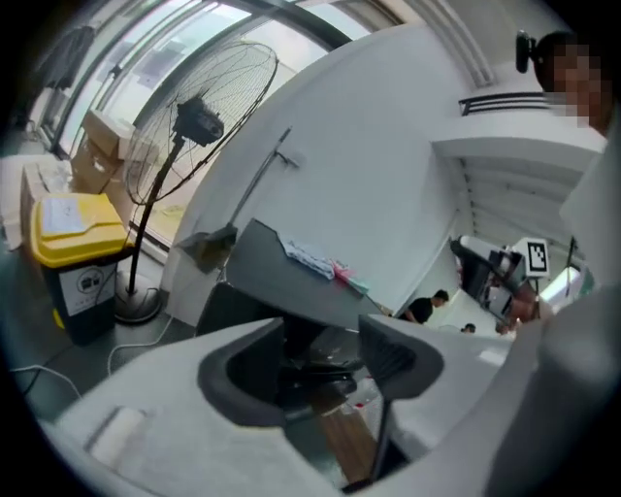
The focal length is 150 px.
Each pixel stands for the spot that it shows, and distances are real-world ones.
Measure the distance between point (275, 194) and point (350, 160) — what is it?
538mm

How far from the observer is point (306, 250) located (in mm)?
528

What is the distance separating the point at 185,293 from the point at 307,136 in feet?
3.588

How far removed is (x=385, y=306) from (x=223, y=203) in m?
1.895

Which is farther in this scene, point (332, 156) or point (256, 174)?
point (332, 156)

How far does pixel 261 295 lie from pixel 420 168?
156.8 cm

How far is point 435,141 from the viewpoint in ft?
3.231

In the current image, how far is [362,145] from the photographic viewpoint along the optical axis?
0.850m

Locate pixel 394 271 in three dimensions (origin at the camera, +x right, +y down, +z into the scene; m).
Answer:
(0.835, 0.262, 1.431)

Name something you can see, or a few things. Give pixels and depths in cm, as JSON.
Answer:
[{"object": "machine", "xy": [281, 278], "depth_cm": 27.1}]

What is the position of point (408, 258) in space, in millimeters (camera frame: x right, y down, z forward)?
(1008, 132, 1442)

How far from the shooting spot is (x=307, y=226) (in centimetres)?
94.1

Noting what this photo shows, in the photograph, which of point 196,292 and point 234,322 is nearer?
point 234,322

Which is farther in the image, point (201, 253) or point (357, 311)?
point (201, 253)

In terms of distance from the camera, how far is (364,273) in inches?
50.50

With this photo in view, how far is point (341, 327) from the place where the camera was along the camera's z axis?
23.6cm

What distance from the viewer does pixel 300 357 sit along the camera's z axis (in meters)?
0.231

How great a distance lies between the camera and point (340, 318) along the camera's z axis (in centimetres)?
26.3
